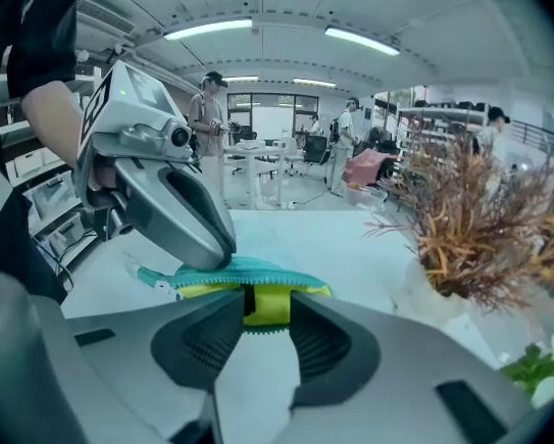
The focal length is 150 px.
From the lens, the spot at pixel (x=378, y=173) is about 245 centimetres away.
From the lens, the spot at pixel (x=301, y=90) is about 379 centimetres away.
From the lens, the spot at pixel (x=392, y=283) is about 23 centimetres away.
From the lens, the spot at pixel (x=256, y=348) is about 15 centimetres away.
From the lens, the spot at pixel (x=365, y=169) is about 234 centimetres away.
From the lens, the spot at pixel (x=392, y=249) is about 31 centimetres away.
